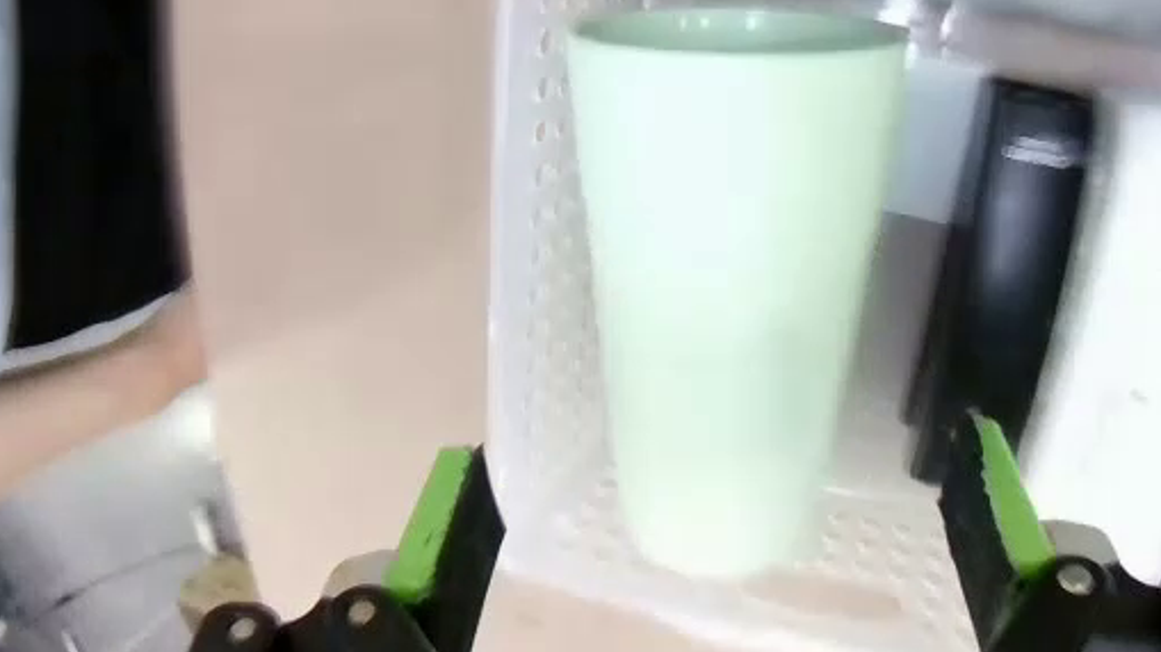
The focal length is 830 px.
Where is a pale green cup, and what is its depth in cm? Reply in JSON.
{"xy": [733, 128], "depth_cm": 17.2}
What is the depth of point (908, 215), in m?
0.253
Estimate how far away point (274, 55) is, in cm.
32.1
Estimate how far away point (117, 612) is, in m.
2.042
